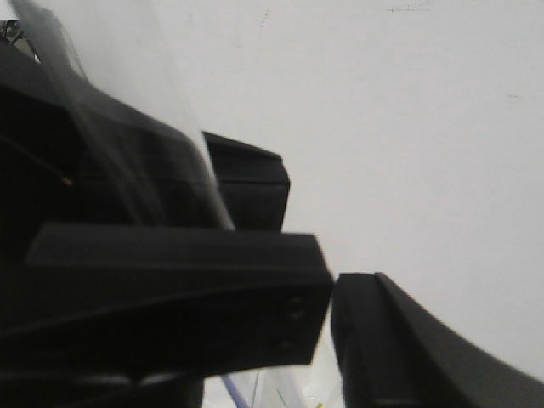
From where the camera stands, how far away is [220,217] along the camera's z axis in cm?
11.4

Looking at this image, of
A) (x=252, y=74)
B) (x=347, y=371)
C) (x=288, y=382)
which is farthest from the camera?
(x=252, y=74)

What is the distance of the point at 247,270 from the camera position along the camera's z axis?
8.5cm

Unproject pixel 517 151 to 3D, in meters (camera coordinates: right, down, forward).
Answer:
(0.335, -0.056, 0.583)

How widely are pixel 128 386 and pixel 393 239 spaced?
0.650 metres

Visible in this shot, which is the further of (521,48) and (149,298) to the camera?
(521,48)

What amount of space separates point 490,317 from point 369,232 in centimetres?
21.3

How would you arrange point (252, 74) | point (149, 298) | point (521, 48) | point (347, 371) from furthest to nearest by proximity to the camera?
point (252, 74)
point (521, 48)
point (347, 371)
point (149, 298)

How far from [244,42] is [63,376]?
0.784 m

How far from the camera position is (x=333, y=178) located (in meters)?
0.728

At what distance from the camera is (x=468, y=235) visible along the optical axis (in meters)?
0.628

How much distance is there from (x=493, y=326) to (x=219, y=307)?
663mm

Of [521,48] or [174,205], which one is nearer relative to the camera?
[174,205]

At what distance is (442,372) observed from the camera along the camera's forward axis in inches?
2.76

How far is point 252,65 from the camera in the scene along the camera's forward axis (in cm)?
78.5

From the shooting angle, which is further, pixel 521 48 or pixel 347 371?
pixel 521 48

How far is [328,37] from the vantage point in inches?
27.65

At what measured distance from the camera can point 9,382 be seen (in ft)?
0.222

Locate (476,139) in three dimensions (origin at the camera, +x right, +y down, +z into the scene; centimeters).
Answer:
(29.1, -7.5, 60.7)

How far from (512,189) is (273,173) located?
1.872 feet

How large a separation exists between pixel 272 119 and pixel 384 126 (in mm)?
210

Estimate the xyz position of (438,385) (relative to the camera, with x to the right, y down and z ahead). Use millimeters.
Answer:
(27, 32, 70)

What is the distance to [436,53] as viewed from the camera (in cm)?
62.0
